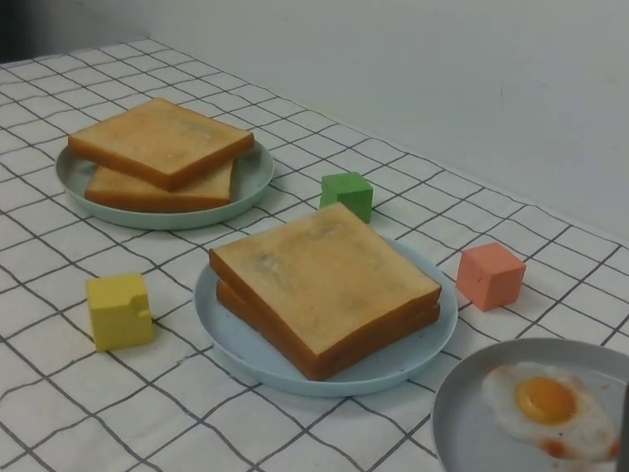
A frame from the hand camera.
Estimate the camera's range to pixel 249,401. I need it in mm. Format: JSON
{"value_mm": 468}
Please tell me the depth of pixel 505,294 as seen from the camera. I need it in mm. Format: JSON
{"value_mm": 560}
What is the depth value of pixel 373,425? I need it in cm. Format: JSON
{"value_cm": 45.4}
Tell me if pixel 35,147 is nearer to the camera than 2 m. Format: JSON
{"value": true}
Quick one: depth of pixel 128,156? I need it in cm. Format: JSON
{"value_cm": 65.9}
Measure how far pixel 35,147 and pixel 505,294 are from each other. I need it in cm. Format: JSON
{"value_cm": 46.3}
